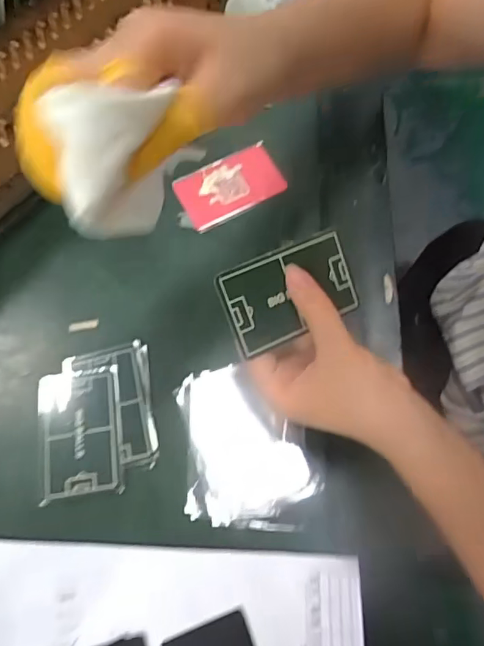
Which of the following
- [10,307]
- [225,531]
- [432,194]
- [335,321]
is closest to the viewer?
[335,321]

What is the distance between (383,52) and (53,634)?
427 millimetres

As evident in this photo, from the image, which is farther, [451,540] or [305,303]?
[451,540]

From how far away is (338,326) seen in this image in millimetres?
277

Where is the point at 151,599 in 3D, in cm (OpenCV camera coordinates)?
(-5.6, 17.1, 29.8)

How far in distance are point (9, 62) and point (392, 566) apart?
108.8 centimetres

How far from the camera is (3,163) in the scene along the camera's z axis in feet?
1.19

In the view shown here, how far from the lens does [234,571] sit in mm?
300

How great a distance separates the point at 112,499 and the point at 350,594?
0.16m

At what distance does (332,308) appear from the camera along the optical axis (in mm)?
279

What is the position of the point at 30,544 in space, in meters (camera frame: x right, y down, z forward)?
(-0.138, 0.144, 0.314)

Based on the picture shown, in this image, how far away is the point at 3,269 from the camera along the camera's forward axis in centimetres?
38.3

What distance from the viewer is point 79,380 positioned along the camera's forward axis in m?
0.35

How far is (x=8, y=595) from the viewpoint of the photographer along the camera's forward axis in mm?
304

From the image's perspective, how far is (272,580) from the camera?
0.979ft

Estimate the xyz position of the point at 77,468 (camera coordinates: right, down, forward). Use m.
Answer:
(-0.112, 0.099, 0.328)

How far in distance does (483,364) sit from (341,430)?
14.7cm

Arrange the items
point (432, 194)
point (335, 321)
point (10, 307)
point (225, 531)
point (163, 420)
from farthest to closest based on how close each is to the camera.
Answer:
1. point (432, 194)
2. point (10, 307)
3. point (163, 420)
4. point (225, 531)
5. point (335, 321)

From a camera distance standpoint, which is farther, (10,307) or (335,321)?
(10,307)

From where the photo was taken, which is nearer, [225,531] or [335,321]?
[335,321]

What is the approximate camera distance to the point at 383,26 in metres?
0.32

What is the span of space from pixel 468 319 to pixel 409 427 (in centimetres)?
12.0

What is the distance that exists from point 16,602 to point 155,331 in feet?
0.64
